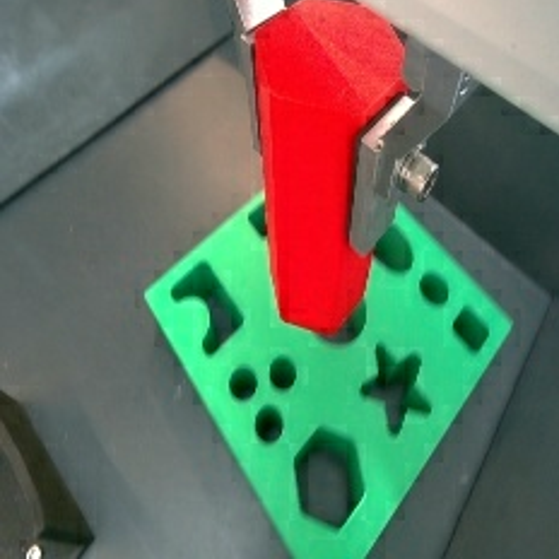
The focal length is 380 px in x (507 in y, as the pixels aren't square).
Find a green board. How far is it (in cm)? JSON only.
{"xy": [283, 398], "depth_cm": 29.2}
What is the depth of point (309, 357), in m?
0.31
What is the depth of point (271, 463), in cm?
27.2
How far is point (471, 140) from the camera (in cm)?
38.9
